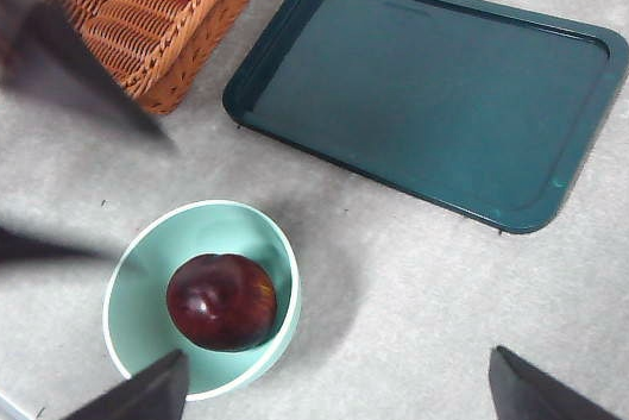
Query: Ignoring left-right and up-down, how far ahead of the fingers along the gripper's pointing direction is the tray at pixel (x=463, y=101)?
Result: 28.8cm.
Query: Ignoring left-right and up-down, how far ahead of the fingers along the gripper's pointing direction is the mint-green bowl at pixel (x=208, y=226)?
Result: 23.1cm.
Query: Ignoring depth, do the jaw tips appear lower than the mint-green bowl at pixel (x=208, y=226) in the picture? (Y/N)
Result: Y.
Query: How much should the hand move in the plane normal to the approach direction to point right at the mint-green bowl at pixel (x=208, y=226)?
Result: Left: 8.7cm, then down: 5.1cm.
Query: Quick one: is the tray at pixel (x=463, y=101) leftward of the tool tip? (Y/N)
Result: N.
